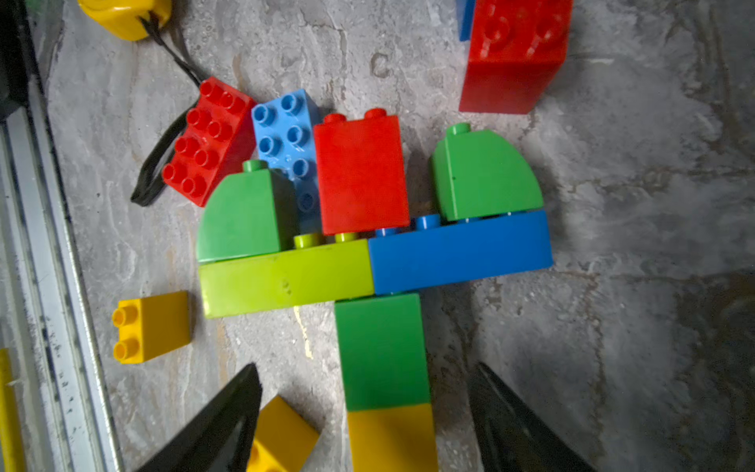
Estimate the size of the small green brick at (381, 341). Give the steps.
Physical size ≈ 3.9 cm
Opposite edges: (376, 298), (389, 407)
Size in pixels = sqrt((389 - 376)^2 + (407 - 298)^2) = 110 px
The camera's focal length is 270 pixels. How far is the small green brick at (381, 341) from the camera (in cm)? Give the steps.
Depth = focal length * physical size / size in pixels = 270 * 3.9 / 110 = 9.6 cm
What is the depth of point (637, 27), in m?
0.12
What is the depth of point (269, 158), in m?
0.14
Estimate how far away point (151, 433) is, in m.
0.17
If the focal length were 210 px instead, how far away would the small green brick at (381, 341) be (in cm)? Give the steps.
Depth = focal length * physical size / size in pixels = 210 * 3.9 / 110 = 7.4 cm
